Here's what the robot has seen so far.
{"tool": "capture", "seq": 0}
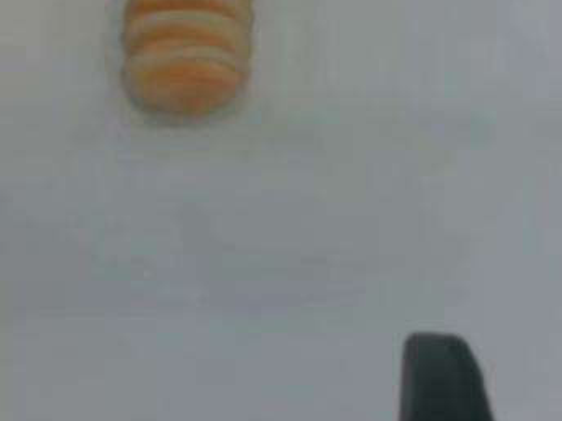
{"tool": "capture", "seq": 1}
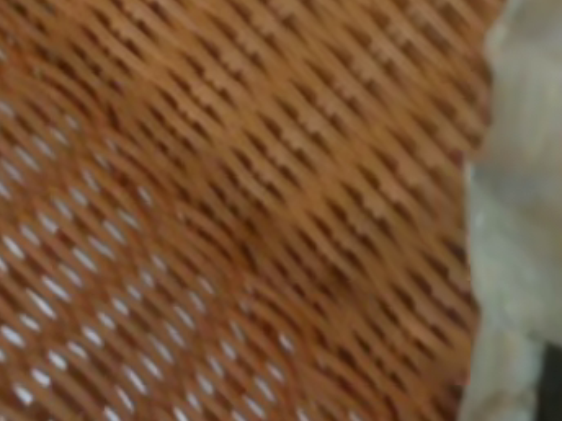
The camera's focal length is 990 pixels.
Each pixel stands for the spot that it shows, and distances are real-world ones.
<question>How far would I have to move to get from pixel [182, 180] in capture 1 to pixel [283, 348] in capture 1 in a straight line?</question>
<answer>~4.4 centimetres</answer>
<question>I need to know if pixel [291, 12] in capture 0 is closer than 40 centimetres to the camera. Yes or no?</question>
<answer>no</answer>
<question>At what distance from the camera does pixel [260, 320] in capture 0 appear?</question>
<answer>~44.5 centimetres</answer>
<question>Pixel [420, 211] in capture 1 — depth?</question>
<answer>~21.6 centimetres</answer>
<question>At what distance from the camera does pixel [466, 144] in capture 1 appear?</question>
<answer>~21.0 centimetres</answer>
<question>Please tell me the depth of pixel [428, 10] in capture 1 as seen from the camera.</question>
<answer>~20.6 centimetres</answer>
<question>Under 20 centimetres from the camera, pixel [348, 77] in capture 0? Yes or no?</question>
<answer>no</answer>
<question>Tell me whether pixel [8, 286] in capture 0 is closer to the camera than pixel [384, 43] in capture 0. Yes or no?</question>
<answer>yes</answer>
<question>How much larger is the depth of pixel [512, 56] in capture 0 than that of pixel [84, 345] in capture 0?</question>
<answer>~9.0 centimetres</answer>
